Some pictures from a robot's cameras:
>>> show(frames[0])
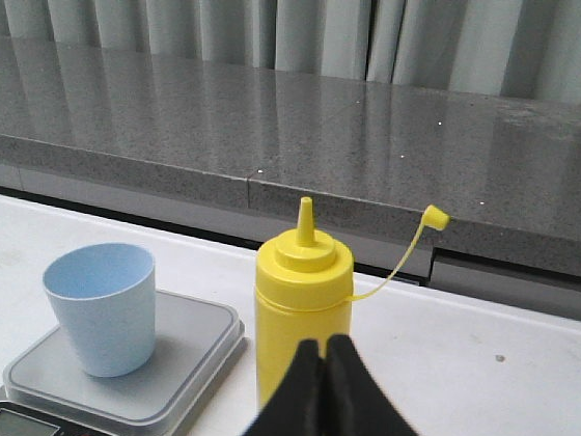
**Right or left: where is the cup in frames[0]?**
left

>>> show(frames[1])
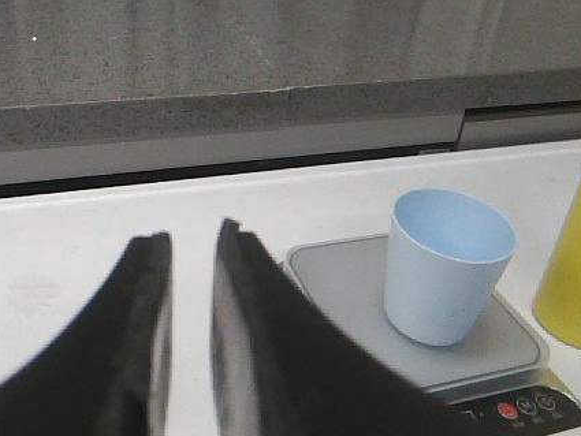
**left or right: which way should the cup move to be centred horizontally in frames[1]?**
left

